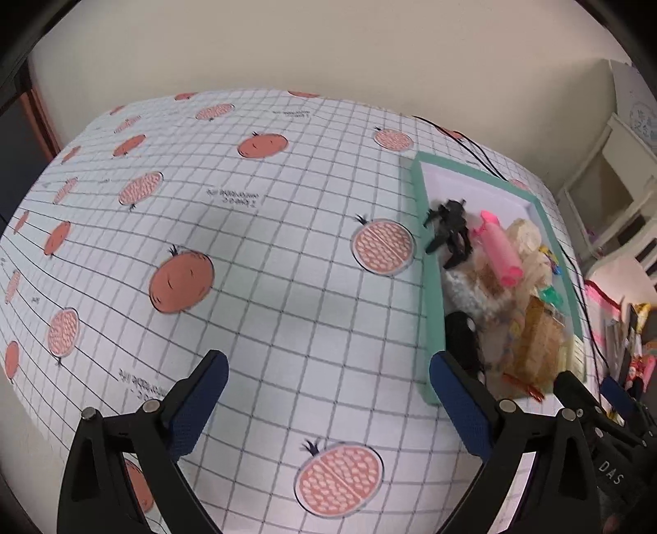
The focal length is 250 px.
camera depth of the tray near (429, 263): 21.7 cm
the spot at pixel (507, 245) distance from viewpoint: 19.1 cm
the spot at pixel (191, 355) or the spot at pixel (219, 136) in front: the spot at pixel (191, 355)
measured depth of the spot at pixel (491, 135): 39.4 cm
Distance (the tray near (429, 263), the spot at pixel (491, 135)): 44.2 cm
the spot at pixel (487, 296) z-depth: 18.4 cm
